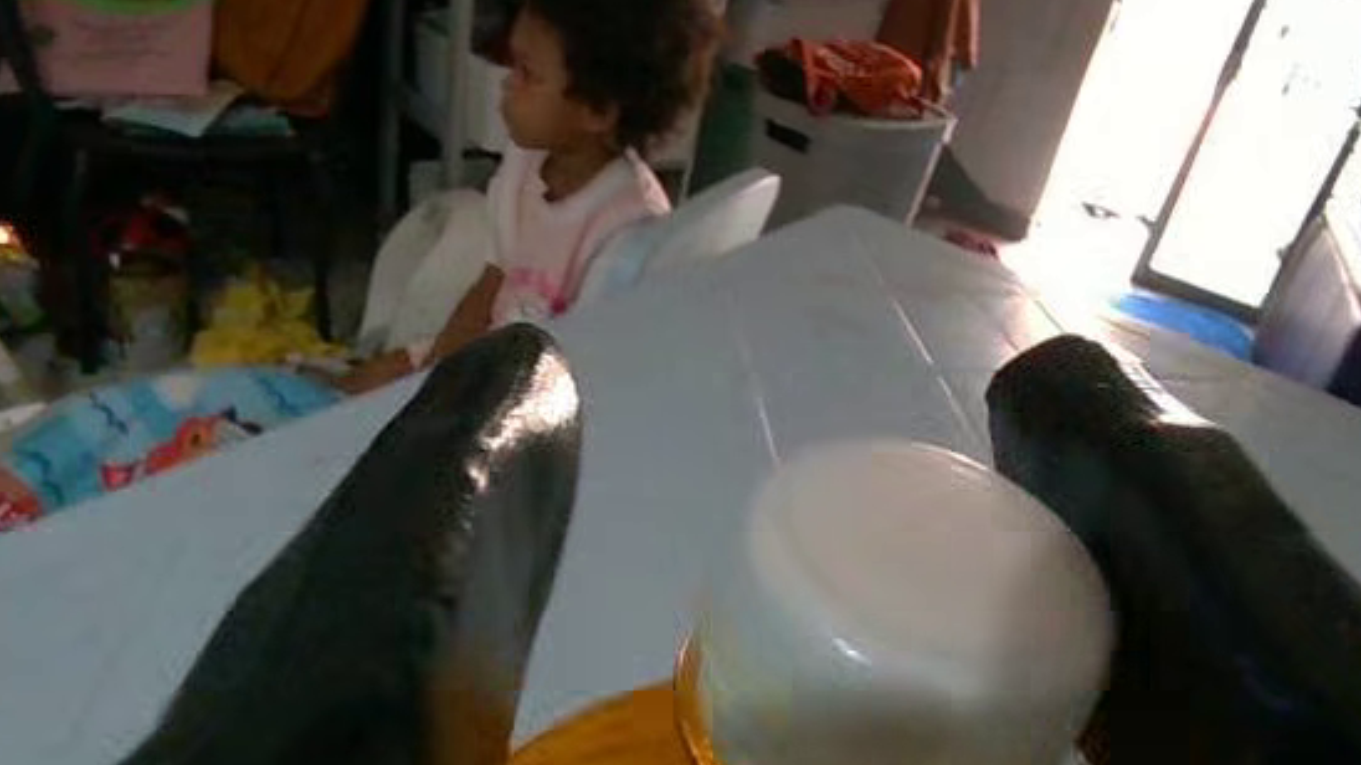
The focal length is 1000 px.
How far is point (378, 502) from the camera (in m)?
0.067
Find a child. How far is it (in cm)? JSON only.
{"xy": [609, 45], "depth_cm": 94.4}
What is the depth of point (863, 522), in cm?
7.4
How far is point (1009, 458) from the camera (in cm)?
9.6
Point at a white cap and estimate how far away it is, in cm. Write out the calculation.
Pixel: (897, 654)
Opposite edges: (713, 590), (1074, 737)
Size in the image = √((1074 - 713)² + (737 - 590)²) = 390 px
True size ≈ 2.7 cm
Depth = focal length × true size / size in the image = 1000 × 2.7 / 390 = 6.9 cm
